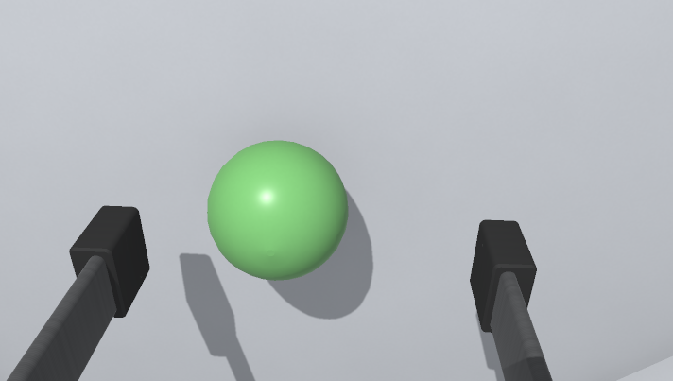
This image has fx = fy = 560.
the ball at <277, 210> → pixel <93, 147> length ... 5.9 cm
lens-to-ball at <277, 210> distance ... 11.8 cm
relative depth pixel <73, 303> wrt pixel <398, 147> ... -4.1 cm
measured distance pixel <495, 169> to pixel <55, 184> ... 11.7 cm
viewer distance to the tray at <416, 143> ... 14.3 cm
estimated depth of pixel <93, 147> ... 14.5 cm
